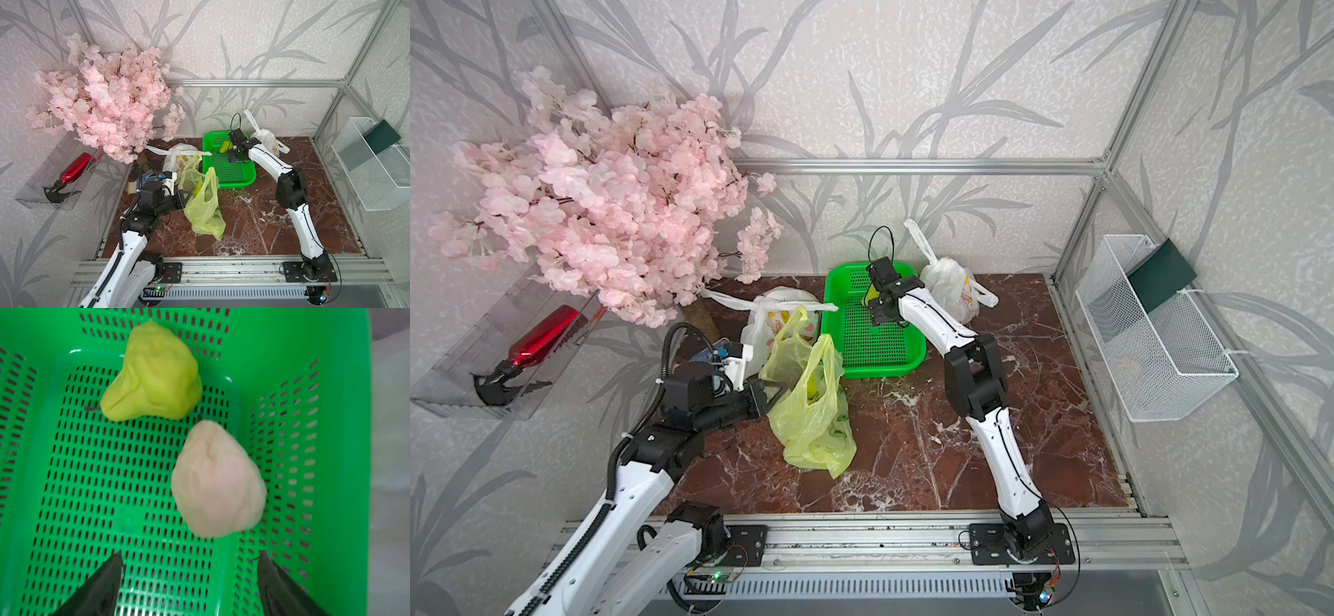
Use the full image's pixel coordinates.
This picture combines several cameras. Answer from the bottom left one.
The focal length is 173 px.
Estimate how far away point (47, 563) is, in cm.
16.0
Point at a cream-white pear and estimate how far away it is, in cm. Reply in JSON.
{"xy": [216, 478], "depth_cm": 11.5}
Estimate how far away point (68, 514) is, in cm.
16.5
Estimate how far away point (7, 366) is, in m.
0.14
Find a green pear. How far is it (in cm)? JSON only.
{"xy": [155, 374], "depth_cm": 12.6}
